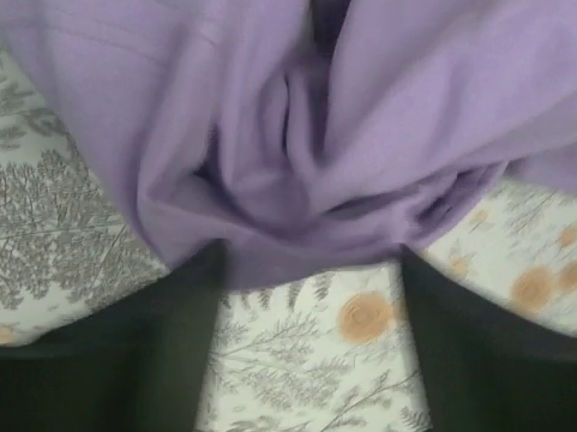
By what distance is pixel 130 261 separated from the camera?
28.4 cm

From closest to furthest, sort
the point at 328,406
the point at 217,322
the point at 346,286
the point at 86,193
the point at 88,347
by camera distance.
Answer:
the point at 88,347 < the point at 217,322 < the point at 86,193 < the point at 346,286 < the point at 328,406

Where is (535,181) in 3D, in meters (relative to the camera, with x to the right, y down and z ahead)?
(0.184, -0.025, 0.338)

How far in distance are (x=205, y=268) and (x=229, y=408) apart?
238mm

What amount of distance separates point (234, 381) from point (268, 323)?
0.05 meters

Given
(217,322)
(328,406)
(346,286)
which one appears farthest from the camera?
(328,406)

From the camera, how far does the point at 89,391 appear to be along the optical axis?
0.206 ft

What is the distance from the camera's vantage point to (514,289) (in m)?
0.37

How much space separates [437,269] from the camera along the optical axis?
0.11 metres

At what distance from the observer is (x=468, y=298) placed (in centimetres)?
9.5

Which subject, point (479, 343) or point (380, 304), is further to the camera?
point (380, 304)

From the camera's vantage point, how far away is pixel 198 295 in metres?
0.12

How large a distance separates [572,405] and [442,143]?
0.438 feet

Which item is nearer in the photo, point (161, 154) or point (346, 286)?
point (161, 154)

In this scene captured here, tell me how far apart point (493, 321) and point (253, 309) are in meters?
0.24

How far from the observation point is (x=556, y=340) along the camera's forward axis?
7.2cm

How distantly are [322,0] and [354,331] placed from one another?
0.723ft

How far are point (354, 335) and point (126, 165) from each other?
22.9 cm

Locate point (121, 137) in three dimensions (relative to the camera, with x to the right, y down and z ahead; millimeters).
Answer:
(-56, -26, 159)

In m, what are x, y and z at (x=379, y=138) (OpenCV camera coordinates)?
(0.032, -0.027, 0.164)

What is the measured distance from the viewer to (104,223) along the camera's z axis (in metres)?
0.27

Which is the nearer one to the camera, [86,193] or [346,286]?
[86,193]

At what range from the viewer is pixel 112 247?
0.28m
